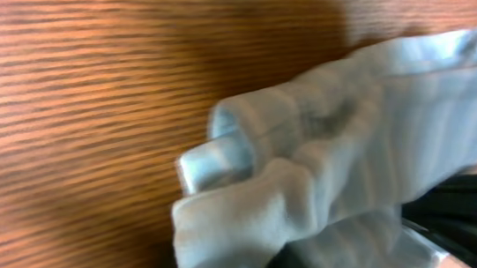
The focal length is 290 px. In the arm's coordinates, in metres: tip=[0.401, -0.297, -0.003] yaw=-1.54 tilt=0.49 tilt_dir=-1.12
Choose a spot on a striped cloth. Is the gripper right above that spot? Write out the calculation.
Striped cloth: at (333, 145)
Spot straight below the gripper: (231, 235)
Error right in the image ≈ 0.036 m
Error up in the image ≈ 0.029 m
Image right, in the arm's axes = (cos(yaw), sin(yaw)) = (cos(-1.54), sin(-1.54)) = (0.031, -1.000)
Image up, in the arm's axes = (-sin(yaw), cos(yaw)) = (1.000, 0.031)
Move = error right × image right + error up × image up = 0.036 × (0.031, -1.000) + 0.029 × (1.000, 0.031) = (0.030, -0.035) m
Target = tip + move = (0.401, -0.297) + (0.030, -0.035) = (0.431, -0.332) m
Distance to move = √(0.030² + (-0.035)²) = 0.046 m
Lined up (within 0.02 m)? 0.046 ≥ 0.02, so no
